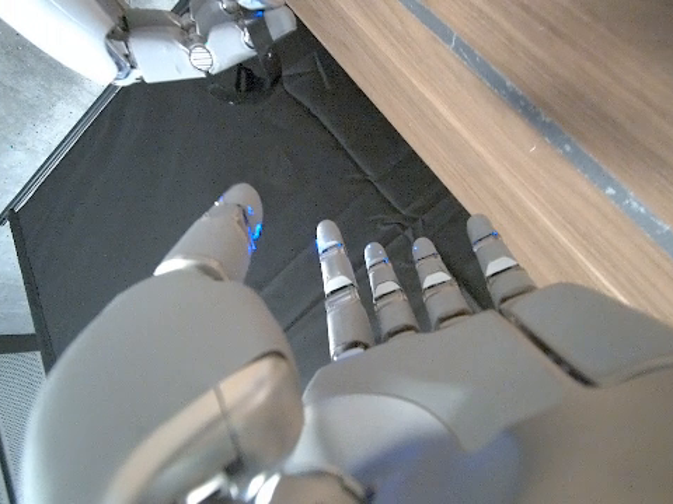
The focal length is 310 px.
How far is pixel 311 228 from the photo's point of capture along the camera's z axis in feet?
1.901

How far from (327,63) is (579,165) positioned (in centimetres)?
57.2

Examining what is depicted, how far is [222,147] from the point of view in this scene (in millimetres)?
687

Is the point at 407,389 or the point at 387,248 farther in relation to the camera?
the point at 387,248

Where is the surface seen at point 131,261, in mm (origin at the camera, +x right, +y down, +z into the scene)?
(-441, 19, 700)

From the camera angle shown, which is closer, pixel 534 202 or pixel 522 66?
pixel 522 66

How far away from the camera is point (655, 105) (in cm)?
13.8

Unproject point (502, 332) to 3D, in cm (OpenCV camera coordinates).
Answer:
(3.5, 1.6, 6.4)

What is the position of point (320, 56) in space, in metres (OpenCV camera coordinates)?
(-0.031, -0.374, 0.663)

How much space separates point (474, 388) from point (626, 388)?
0.022 metres

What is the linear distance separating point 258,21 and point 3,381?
5.537 ft

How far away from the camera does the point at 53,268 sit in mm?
785

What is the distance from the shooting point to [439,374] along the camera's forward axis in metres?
0.060

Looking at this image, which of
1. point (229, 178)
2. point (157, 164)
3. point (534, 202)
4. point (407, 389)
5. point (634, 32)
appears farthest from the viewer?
point (157, 164)

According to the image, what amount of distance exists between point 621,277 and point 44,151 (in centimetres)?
128.2

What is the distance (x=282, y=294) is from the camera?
56.6 cm

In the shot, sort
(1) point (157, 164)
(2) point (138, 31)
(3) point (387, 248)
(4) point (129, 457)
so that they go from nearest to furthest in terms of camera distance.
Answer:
1. (4) point (129, 457)
2. (2) point (138, 31)
3. (3) point (387, 248)
4. (1) point (157, 164)

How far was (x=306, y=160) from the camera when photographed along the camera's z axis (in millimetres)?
616

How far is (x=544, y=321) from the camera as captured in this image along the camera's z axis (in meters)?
0.064

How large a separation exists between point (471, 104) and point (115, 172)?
32.47 inches

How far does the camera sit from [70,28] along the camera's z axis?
6.70 inches

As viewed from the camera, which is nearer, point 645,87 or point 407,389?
point 407,389

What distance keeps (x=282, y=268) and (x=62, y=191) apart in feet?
2.218
